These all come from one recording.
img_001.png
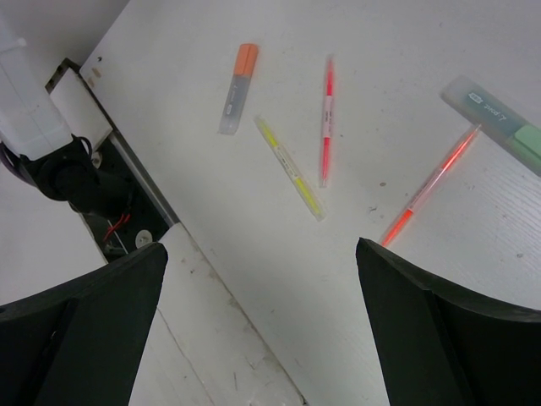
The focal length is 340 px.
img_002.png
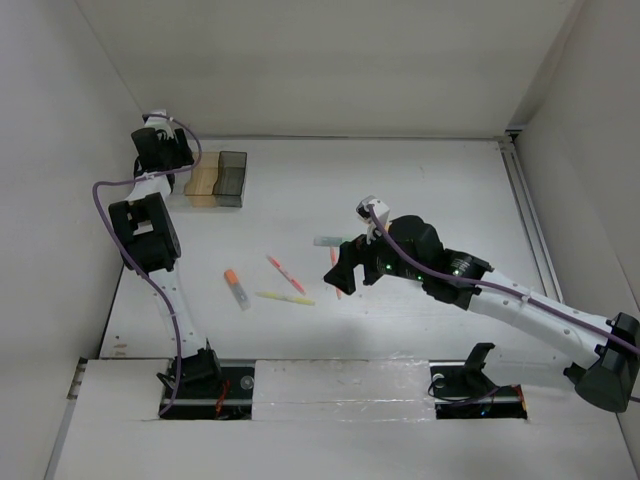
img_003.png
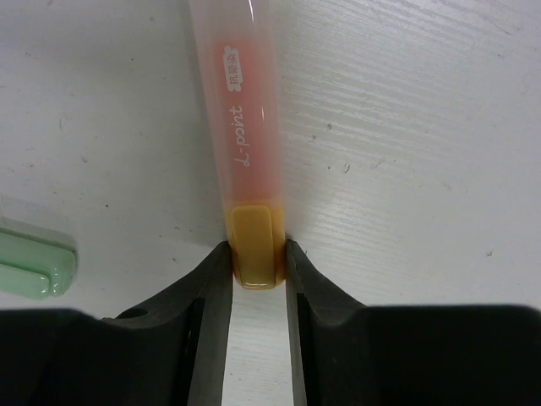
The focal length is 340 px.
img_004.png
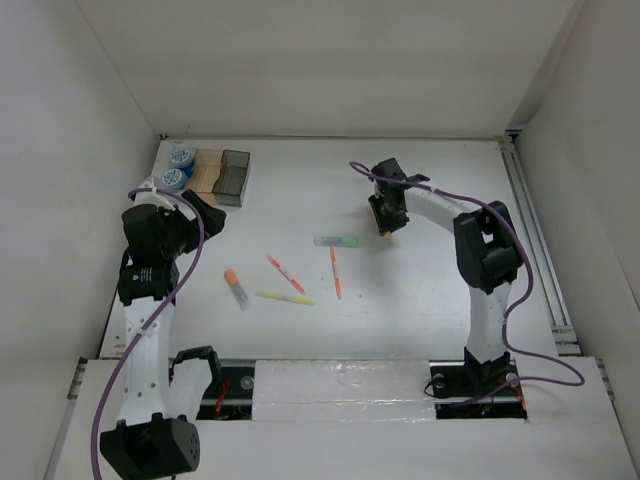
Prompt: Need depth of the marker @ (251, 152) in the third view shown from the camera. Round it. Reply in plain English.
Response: The camera is separated from the marker @ (251, 152) in the third view shown by 0.12 m.

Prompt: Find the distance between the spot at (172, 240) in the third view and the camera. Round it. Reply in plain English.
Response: From the lens, the spot at (172, 240) in the third view is about 0.15 m away.

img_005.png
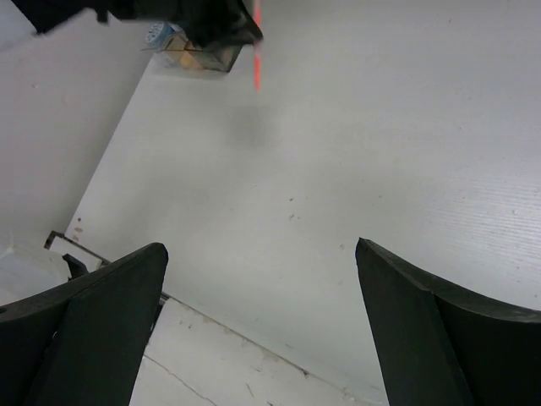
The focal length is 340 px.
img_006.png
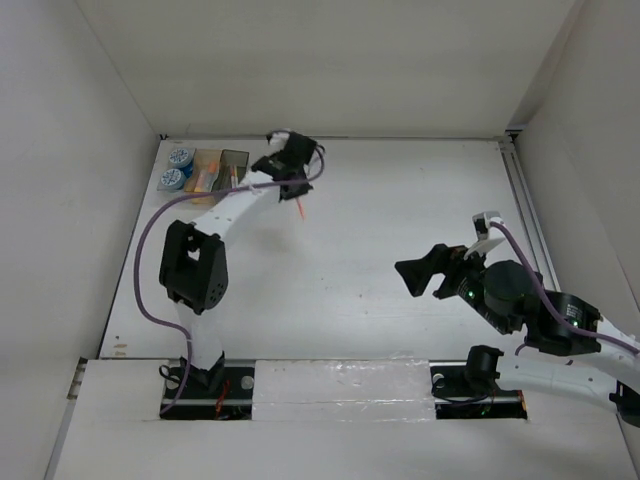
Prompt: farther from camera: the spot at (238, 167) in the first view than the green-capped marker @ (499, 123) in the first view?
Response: Yes.

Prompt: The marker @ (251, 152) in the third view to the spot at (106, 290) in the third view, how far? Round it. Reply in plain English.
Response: The Euclidean distance from the marker @ (251, 152) in the third view to the spot at (106, 290) in the third view measures 0.11 m.

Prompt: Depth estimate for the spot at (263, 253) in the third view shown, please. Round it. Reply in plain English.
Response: The distance between the camera and the spot at (263, 253) in the third view shown comes out to 0.14 m.

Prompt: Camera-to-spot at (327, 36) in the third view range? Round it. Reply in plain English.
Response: The estimated depth of the spot at (327, 36) in the third view from the camera is 0.11 m.

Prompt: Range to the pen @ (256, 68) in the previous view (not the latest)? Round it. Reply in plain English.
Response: From where the picture was taken, the pen @ (256, 68) in the previous view (not the latest) is about 0.63 m away.

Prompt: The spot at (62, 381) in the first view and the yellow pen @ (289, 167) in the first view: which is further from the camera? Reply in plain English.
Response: Of the spot at (62, 381) in the first view and the yellow pen @ (289, 167) in the first view, the more distant from the viewpoint is the yellow pen @ (289, 167) in the first view.

